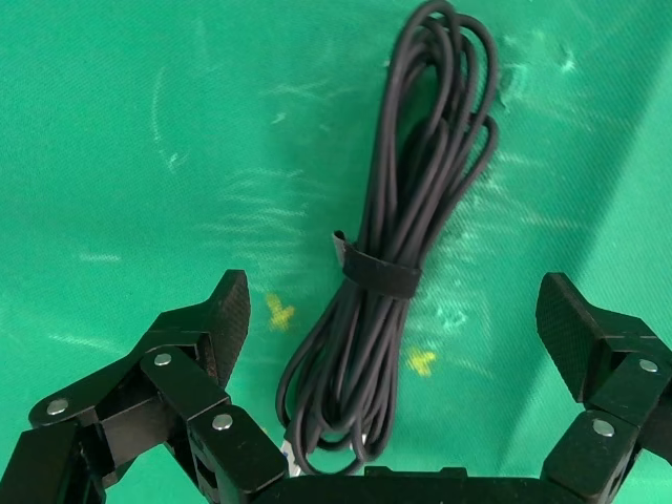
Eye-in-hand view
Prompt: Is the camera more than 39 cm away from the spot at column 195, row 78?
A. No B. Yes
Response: A

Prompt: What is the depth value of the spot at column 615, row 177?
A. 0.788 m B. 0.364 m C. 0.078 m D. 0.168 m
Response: D

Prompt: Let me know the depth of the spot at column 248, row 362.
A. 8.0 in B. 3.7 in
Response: A

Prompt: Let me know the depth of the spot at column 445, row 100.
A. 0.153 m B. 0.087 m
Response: A

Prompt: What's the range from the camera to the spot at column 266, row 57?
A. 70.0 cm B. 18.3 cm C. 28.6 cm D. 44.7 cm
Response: B

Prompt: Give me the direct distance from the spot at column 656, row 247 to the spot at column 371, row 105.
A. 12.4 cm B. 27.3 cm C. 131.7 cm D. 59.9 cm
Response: A

